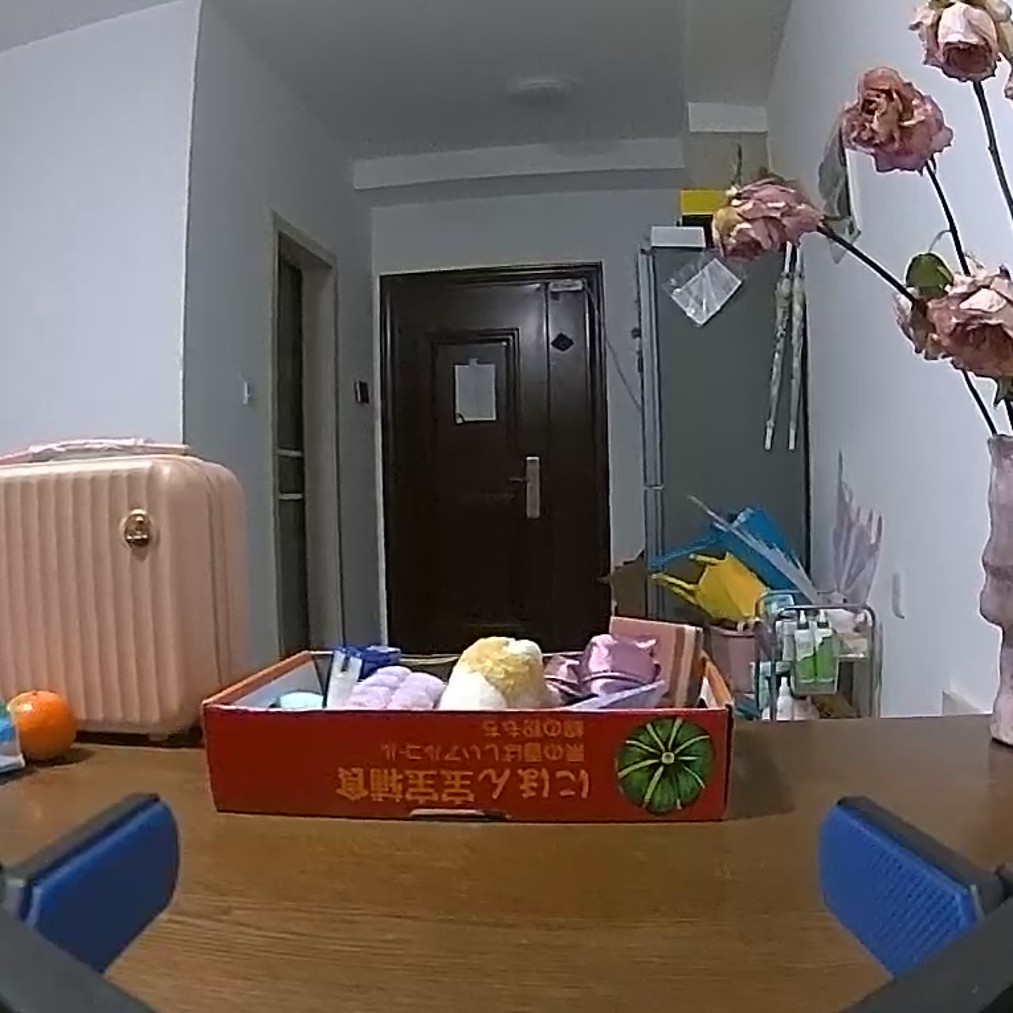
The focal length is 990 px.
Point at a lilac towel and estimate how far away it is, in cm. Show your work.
Location: (388, 690)
Endpoints: (353, 687), (444, 689)
Size in pixels = √((444 − 353)² + (689 − 687)²) = 91 px
True size ≈ 6.2 cm
Depth = focal length × true size ÷ size in pixels = 990 × 6.2 ÷ 91 = 67.5 cm
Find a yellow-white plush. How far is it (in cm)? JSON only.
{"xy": [497, 673], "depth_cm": 66.7}
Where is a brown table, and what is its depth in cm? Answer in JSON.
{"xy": [501, 942], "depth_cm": 42.7}
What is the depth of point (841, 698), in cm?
226.2
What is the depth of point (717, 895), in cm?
46.8
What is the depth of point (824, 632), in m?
2.179
